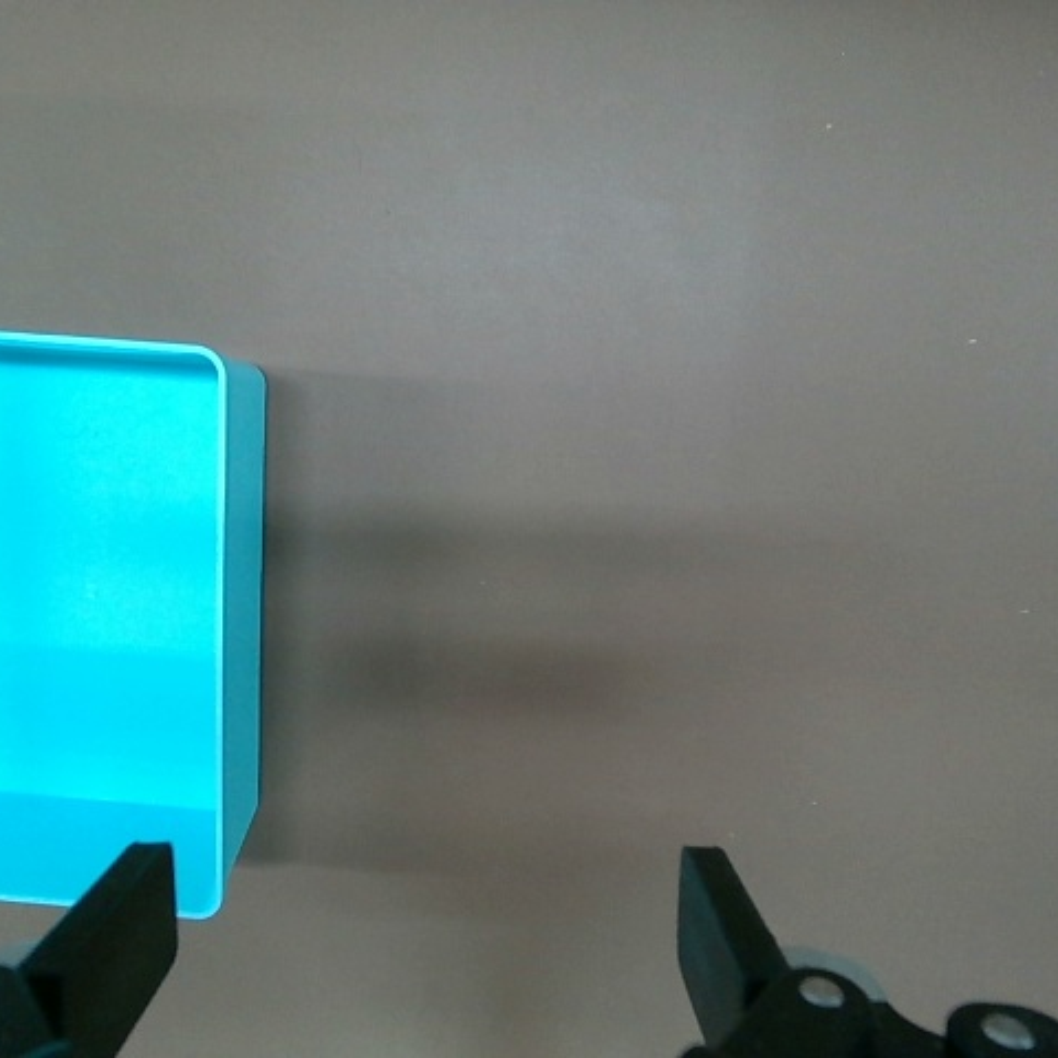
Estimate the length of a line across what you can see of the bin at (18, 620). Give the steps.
True size ≈ 33.1 cm
Edges: (9, 901), (20, 337)
Size in pixels = √((20 - 9)² + (901 - 337)²) = 564 px
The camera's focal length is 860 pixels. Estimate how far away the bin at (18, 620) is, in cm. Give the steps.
Distance = focal length · true size / size in pixels = 860 · 33.1 / 564 = 50.5 cm
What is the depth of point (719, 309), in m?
0.508
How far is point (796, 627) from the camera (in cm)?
54.6
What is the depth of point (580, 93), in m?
0.486
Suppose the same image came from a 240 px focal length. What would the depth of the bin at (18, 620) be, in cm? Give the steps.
Distance = focal length · true size / size in pixels = 240 · 33.1 / 564 = 14.1 cm
